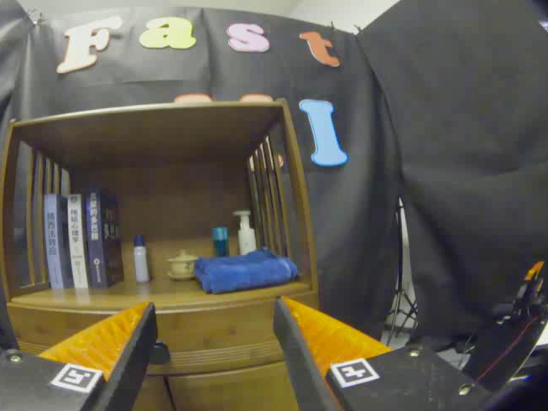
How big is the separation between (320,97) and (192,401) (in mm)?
1220

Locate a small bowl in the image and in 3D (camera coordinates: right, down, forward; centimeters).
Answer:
(181,265), at (-21.9, 16.9, 62.5)

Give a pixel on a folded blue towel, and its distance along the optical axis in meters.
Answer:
[244, 270], 0.480 meters

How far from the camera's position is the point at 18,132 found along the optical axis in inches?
13.83

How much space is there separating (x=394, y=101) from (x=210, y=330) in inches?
54.80

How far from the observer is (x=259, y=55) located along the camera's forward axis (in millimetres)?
1021

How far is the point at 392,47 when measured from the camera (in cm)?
115.5

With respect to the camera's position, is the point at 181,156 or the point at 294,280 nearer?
the point at 294,280

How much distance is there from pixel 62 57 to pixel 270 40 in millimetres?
930

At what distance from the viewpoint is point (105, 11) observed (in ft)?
2.580

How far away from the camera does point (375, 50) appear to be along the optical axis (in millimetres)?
1256

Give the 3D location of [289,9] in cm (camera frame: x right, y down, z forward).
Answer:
(27.3, -199.8, 186.8)

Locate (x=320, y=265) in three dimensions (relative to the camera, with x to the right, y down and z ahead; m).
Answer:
(0.178, 0.249, 0.978)

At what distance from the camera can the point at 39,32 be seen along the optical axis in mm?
621

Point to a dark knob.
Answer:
(159, 352)

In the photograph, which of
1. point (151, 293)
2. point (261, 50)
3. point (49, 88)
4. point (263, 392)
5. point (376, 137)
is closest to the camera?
point (263, 392)

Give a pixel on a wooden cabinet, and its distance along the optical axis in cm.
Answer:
[164, 137], 58.5 cm

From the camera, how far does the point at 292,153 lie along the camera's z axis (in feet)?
1.685

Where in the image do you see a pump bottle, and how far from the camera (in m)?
(244, 231), 0.722 m

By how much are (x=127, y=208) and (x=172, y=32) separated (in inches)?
34.87

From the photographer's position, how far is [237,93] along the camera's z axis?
938 mm

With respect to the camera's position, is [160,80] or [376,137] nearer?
[160,80]

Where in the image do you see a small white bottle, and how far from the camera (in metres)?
(142, 259), 0.607 metres
